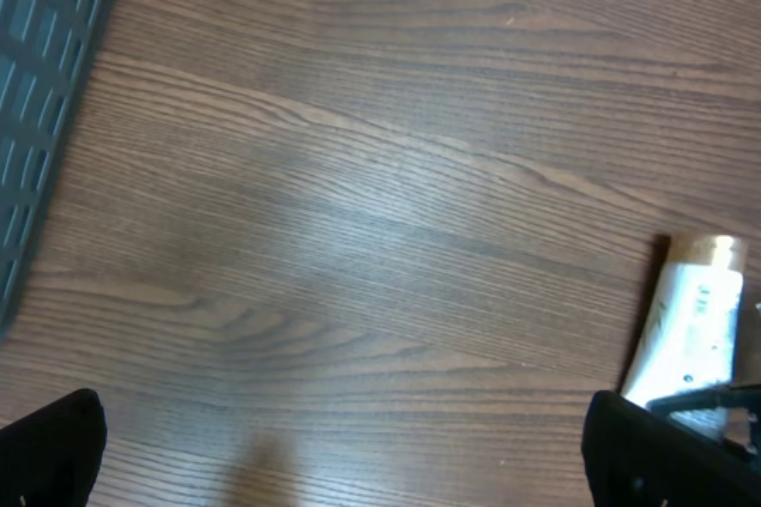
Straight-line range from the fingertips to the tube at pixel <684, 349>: 14.5 in.
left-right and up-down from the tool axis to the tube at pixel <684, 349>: 10.4 in to the right, 5.7 in down.
